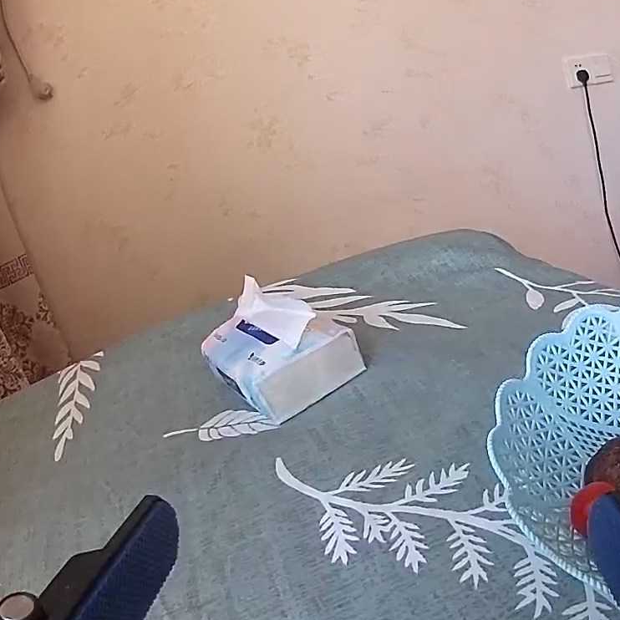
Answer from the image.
grip width for the tissue pack (cm) ... 8.6
estimated depth of the tissue pack (cm) ... 38.3
